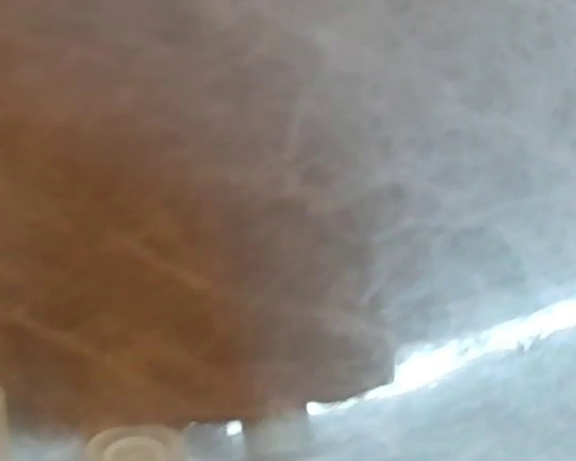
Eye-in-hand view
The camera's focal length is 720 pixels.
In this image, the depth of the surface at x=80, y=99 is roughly 9.1 centimeters.
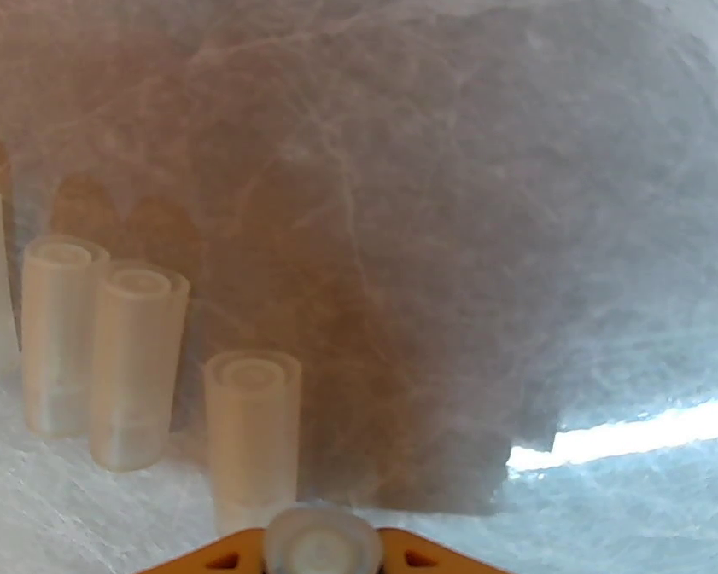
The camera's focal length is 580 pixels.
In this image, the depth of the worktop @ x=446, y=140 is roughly 8.2 centimeters.
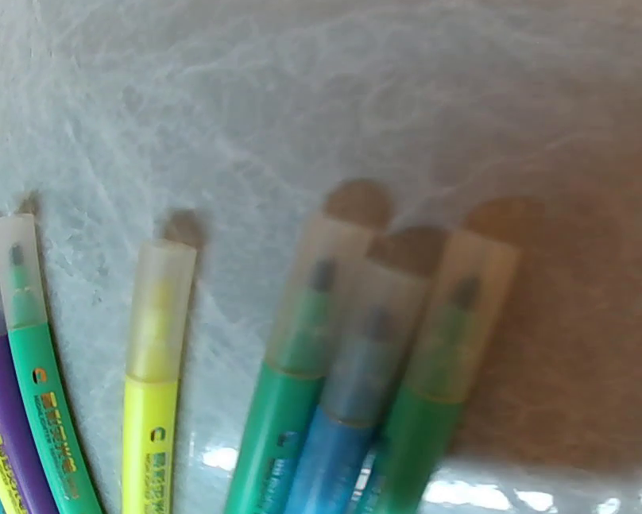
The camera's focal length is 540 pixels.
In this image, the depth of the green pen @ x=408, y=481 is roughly 11.1 centimeters.
